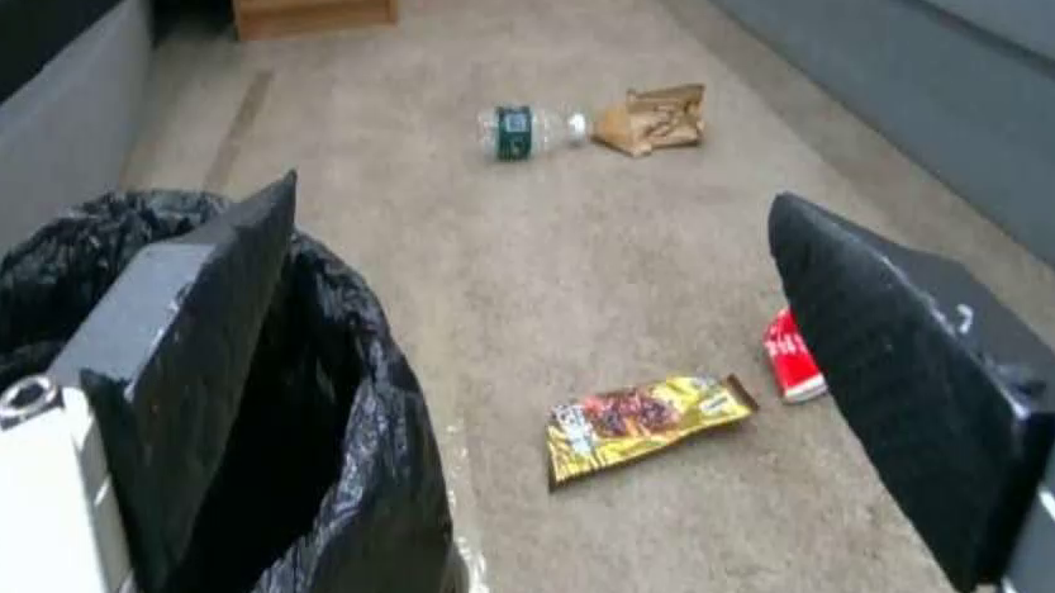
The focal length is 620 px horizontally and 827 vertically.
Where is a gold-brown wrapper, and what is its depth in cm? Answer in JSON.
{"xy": [599, 432], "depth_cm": 58.3}
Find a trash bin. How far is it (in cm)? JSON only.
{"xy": [338, 550], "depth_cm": 19.7}
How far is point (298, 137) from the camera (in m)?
1.117
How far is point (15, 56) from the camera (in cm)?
78.8
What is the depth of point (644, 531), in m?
0.521
